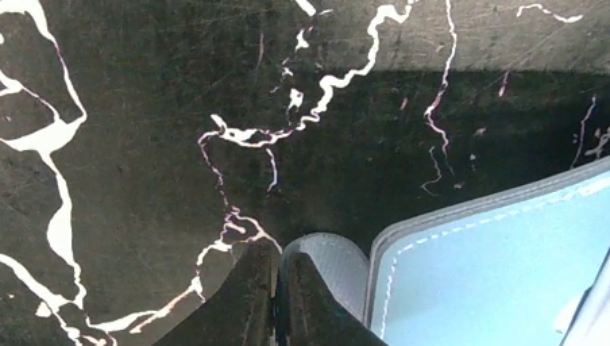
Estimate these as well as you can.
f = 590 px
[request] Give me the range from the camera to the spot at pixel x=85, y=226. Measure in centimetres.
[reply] Approximately 14.8 centimetres
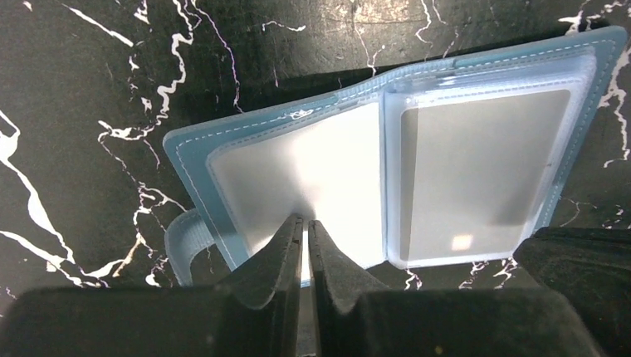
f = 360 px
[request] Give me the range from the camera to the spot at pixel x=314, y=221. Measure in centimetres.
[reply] Approximately 14.4 centimetres
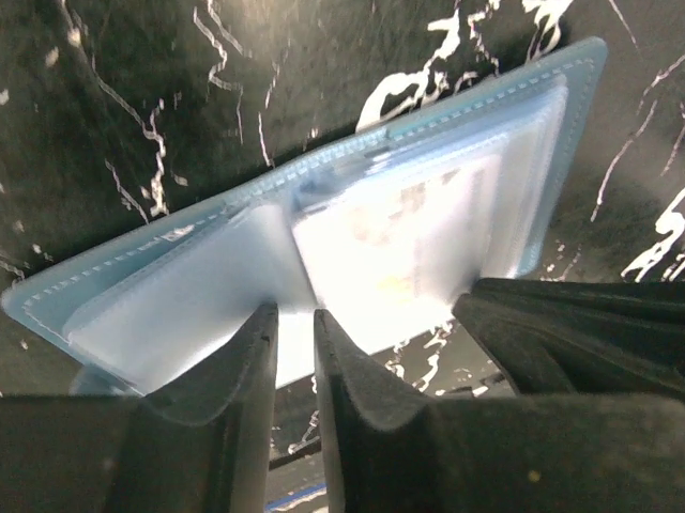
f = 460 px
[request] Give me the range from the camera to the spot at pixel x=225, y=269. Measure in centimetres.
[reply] Approximately 12.7 centimetres
